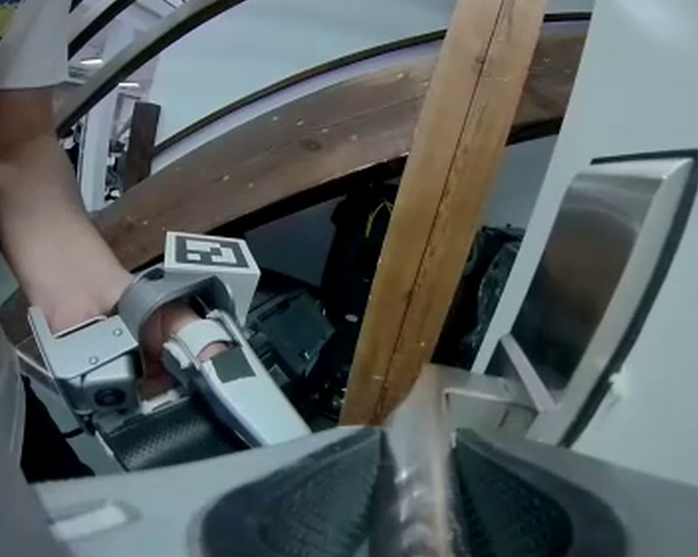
Checking the surface at (296, 256) against the surface at (349, 419), the farther from the camera turns out to be the surface at (296, 256).
In this image, the depth of the surface at (379, 347) is roughly 559 millimeters.
The surface at (379, 347) lies at a distance from the surface at (613, 121) of about 512 millimeters.
Of the surface at (207, 330) and the surface at (369, 224), the one with the larger depth is the surface at (369, 224).
Measured in 3D, the distance from the surface at (207, 330) to the surface at (349, 419) is 531 millimeters.
